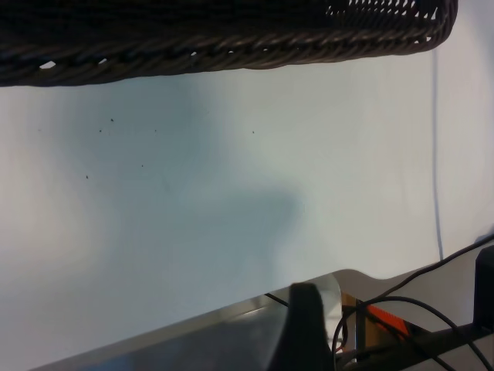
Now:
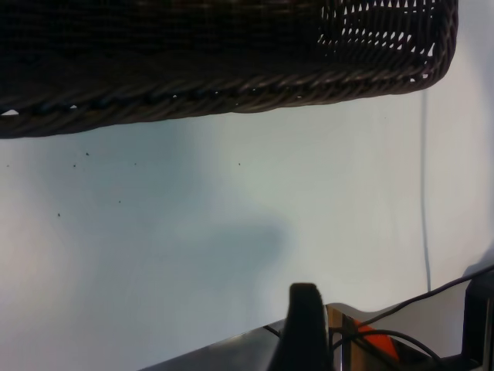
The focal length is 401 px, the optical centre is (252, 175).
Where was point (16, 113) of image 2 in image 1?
[53, 64]
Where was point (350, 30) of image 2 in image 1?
[356, 1]
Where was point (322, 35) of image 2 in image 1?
[329, 6]
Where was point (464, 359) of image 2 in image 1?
[476, 327]
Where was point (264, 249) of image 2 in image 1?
[278, 214]
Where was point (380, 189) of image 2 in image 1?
[389, 159]
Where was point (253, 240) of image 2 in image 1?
[267, 206]
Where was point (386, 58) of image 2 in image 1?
[391, 23]
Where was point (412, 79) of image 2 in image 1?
[416, 41]
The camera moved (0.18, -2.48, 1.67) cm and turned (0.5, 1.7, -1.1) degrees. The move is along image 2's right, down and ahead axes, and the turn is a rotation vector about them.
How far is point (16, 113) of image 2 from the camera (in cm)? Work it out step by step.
In image 1: (53, 64)
Lens distortion: small
Corrected for the turn = (53, 64) rotated by (-0.5, -1.7, 1.1) degrees = (41, 62)
Disparity in y = 62 - 113 = -51 px
Pixels from centre = 62 - 175 = -113 px
Depth = (focal length * move down - pixels from centre * move ahead) / disparity = (401 * (-2.48) - (-113) * 1.67) / (-51) = (-994.48 - (-188.71)) / (-51) = -805.77 / (-51) = 15.8 cm
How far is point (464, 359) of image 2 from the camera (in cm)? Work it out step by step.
In image 1: (476, 327)
Lens distortion: small
Corrected for the turn = (476, 327) rotated by (-0.5, -1.7, 1.1) degrees = (458, 333)
Disparity in y = 333 - 359 = -26 px
Pixels from centre = 333 - 175 = 158 px
Depth = (focal length * move down - pixels from centre * move ahead) / disparity = (401 * (-2.48) - 158 * 1.67) / (-26) = (-994.48 - 263.86) / (-26) = -1258.34 / (-26) = 48.4 cm
